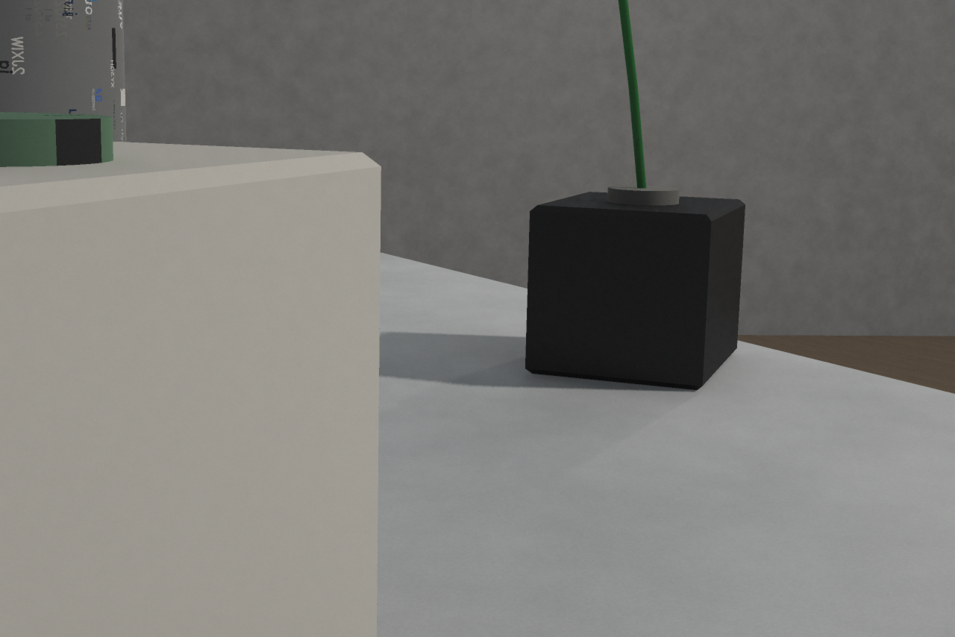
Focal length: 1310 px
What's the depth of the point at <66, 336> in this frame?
12.2 cm

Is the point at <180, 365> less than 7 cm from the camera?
no

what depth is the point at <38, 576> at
12.1 cm

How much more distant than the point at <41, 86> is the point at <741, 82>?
361.1 cm

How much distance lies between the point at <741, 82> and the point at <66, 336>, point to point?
412.2 cm

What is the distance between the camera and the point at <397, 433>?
37.5 cm

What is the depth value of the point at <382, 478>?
33.2 cm

